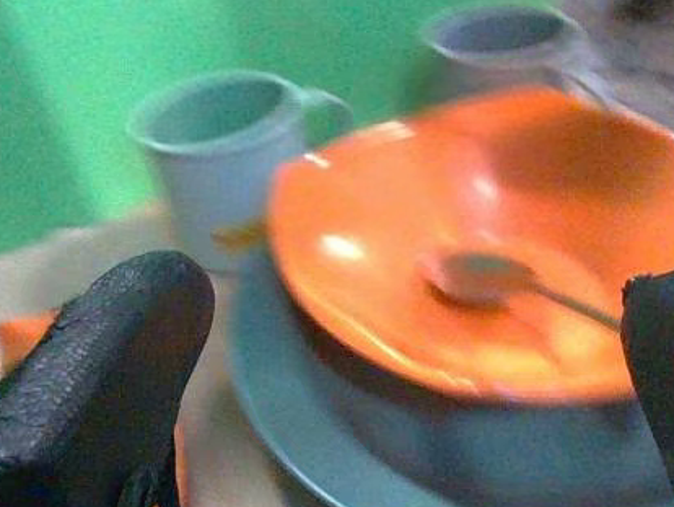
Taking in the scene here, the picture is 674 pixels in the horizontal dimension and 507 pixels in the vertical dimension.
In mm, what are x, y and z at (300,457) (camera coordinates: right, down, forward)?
(-12, 67, 221)

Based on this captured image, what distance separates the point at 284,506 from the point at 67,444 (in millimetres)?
196

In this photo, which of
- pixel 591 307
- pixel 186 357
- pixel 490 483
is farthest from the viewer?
pixel 591 307

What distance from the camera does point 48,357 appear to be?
2.69 inches

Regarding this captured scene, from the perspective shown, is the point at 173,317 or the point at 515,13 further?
the point at 515,13

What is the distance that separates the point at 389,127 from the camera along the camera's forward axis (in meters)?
0.328

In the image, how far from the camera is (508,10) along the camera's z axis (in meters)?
0.390

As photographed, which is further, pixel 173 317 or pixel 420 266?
pixel 420 266

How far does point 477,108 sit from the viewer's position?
335 mm

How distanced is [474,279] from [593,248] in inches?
2.23

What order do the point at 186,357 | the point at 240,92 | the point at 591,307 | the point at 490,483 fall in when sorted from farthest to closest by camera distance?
the point at 240,92
the point at 591,307
the point at 490,483
the point at 186,357

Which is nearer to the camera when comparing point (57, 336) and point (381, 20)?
point (57, 336)

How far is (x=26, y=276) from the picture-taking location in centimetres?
39.1

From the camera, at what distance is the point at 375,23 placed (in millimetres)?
420

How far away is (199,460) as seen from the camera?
10.45 inches

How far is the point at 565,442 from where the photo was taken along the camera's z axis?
23.8 cm

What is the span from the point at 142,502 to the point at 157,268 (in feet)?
0.092

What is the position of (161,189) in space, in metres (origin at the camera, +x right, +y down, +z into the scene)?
(-0.089, -0.032, 0.341)

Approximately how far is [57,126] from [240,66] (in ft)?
0.363

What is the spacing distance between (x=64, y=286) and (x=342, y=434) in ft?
0.701

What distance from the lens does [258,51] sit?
1.323 ft

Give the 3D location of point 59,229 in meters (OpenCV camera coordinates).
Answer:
(-0.172, -0.015, 0.417)

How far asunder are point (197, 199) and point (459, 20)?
0.626ft
